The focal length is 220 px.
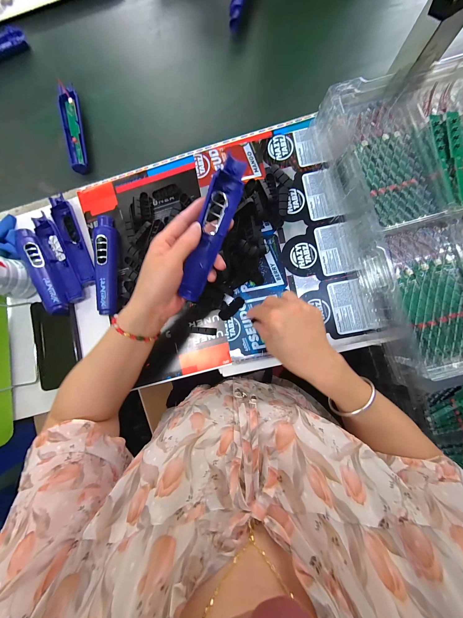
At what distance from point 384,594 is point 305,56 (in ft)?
2.659

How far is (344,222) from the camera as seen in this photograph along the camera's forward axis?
0.357 metres

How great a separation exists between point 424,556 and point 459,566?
1.9 cm

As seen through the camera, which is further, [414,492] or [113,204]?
[113,204]

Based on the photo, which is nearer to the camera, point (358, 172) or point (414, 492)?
point (414, 492)

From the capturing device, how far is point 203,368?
0.368 meters

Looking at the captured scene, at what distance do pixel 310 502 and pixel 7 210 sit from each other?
25.33 inches

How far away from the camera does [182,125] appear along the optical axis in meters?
0.473

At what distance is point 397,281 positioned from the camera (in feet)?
1.036

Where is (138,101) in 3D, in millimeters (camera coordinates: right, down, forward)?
(-195, -433, 464)

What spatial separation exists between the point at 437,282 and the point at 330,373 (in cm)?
21.4

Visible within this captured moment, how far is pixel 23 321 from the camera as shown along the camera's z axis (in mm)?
426

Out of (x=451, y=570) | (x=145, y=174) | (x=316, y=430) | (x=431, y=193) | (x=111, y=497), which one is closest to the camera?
(x=451, y=570)

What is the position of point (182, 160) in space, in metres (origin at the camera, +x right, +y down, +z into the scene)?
(-0.087, -0.263, 0.394)

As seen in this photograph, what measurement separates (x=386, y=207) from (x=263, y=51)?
47.7 centimetres

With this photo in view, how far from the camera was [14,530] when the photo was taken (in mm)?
190

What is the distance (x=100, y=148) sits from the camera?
437 millimetres

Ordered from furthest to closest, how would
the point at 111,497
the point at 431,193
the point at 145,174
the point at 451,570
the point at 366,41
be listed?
the point at 366,41 → the point at 145,174 → the point at 431,193 → the point at 111,497 → the point at 451,570

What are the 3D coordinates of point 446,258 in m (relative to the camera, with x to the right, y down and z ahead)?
(0.303, -0.071, 0.314)

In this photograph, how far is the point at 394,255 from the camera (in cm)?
31.8

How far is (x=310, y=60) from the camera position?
48.6 cm

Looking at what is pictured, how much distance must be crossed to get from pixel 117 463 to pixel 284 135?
555 millimetres

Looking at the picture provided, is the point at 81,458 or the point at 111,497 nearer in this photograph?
the point at 111,497
